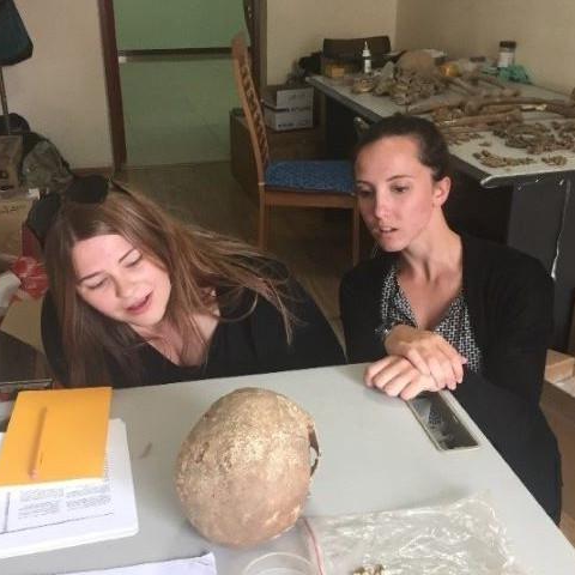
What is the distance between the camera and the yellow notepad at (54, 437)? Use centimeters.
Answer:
I'd estimate 147.2 centimeters.
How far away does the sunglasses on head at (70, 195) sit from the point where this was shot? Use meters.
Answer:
It's about 1.655 meters away.
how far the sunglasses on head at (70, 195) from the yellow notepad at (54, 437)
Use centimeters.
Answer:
I get 38.6 centimeters.
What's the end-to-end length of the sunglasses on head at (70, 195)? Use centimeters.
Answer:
I'd put the sunglasses on head at (70, 195) at 14.7 centimeters.
